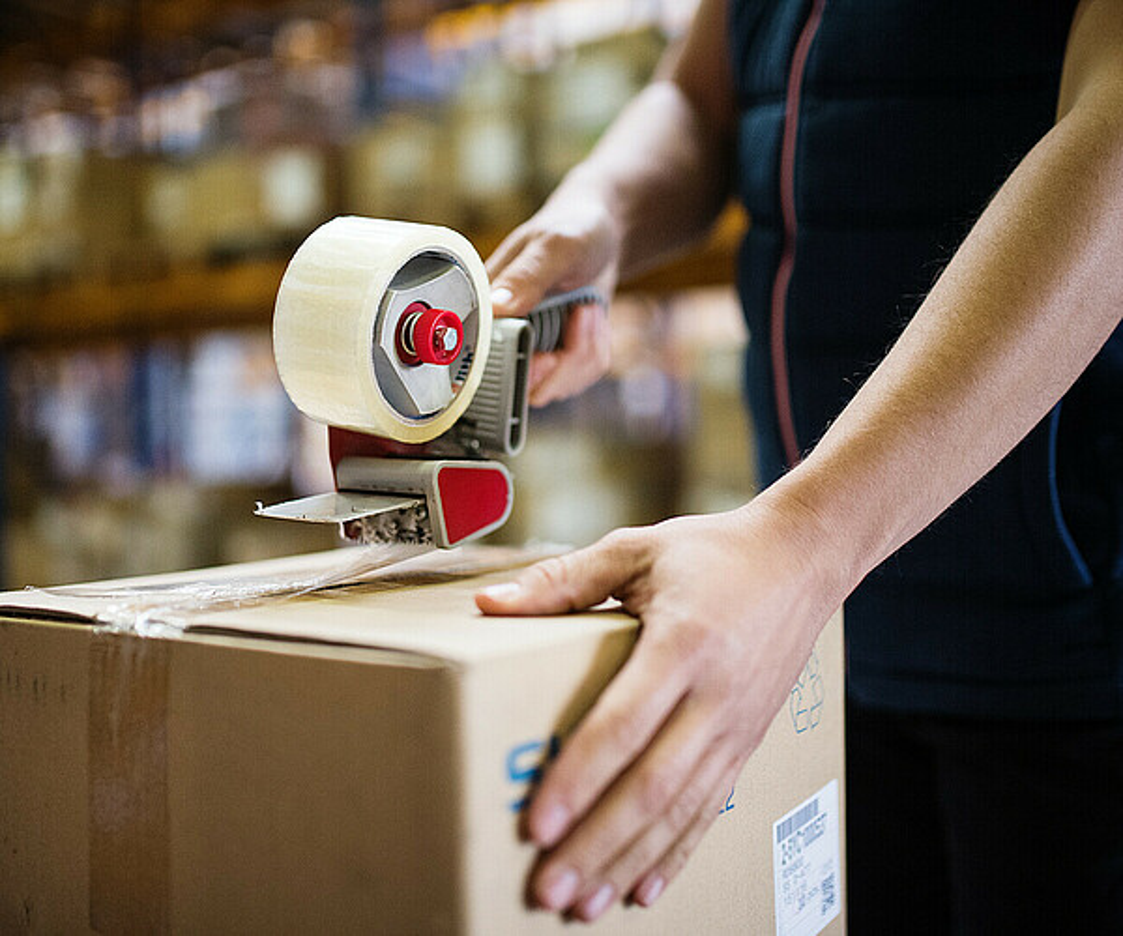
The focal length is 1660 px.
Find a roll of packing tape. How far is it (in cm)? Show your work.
Location: (373, 322)
Opposite edges: (377, 435), (382, 221)
Span in the image = √((382 - 377)² + (435 - 221)²) = 214 px
Real span ≈ 10.0 cm
Depth = focal length × real span / span in the image = 1660 × 10.0 / 214 = 77.6 cm
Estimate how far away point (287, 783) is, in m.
0.668
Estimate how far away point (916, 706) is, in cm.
94.7
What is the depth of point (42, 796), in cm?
75.0
